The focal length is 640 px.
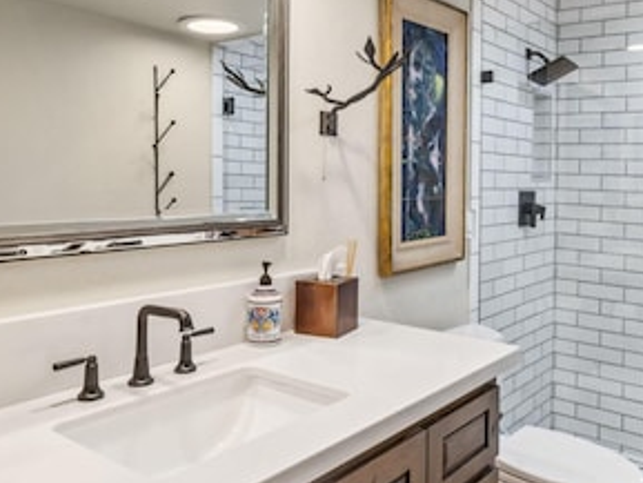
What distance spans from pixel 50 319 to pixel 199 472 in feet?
1.69

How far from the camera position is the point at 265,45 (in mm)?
1714

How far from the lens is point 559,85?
312 centimetres

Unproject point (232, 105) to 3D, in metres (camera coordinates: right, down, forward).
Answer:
(-0.22, -0.35, 1.66)

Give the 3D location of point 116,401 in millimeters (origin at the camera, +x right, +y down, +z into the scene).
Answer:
(-382, 299, 1322)

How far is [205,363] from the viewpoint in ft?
5.04

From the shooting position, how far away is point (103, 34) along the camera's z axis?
1.41m

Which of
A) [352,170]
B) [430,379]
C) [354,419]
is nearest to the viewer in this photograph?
[354,419]

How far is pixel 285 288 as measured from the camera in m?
1.79

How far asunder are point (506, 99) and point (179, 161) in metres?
1.80

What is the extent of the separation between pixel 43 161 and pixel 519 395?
2.39m

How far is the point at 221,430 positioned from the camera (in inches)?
56.6

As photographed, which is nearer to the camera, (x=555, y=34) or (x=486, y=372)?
(x=486, y=372)

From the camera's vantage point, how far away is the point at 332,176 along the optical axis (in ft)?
6.47

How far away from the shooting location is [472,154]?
2596 mm

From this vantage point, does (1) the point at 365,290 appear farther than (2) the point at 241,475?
Yes

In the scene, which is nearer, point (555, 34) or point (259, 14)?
point (259, 14)

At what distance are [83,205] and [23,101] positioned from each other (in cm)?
24

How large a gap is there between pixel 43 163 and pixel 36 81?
0.53 feet

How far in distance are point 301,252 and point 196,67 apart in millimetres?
607

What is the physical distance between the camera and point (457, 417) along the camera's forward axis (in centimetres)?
144

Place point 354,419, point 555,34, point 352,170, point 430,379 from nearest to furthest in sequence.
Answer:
point 354,419, point 430,379, point 352,170, point 555,34

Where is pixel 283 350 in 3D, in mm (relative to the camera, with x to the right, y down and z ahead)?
(-84, 261, 1629)
